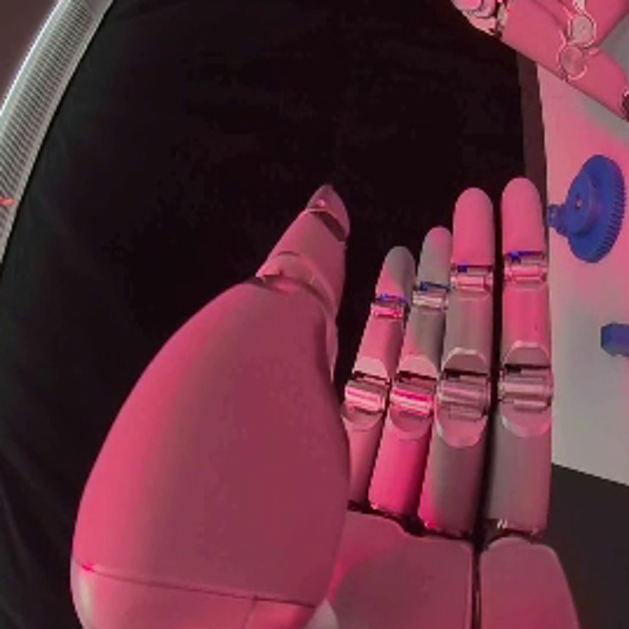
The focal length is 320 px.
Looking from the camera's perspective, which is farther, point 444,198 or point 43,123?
point 43,123

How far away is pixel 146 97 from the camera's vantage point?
0.767 meters

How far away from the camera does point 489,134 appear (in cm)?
60.0

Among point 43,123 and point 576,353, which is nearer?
point 576,353

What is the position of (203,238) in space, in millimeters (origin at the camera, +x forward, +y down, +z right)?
(666, -136, -247)

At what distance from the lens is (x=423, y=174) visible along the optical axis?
0.613m

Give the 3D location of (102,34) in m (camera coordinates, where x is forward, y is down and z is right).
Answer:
(0.882, -0.889, -0.825)

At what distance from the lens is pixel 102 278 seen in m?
0.692

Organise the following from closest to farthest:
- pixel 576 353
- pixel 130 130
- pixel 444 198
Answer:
pixel 576 353, pixel 444 198, pixel 130 130

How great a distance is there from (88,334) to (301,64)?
0.768 metres

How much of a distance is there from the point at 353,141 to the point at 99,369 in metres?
0.731

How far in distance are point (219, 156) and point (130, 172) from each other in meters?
0.271

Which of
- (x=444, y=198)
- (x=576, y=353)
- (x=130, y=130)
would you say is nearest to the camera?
(x=576, y=353)

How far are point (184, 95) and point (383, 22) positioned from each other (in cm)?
55.6

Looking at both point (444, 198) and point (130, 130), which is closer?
point (444, 198)

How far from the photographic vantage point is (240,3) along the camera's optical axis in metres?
0.774

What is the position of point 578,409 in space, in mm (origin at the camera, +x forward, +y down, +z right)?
(167, 51, 179)

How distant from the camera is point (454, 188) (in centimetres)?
60.0

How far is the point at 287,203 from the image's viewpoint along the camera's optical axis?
0.649 metres

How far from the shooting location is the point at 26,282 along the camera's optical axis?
0.736 meters

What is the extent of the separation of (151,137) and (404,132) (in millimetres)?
650

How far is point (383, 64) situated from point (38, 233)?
42.52 inches

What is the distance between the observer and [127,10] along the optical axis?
88.2cm
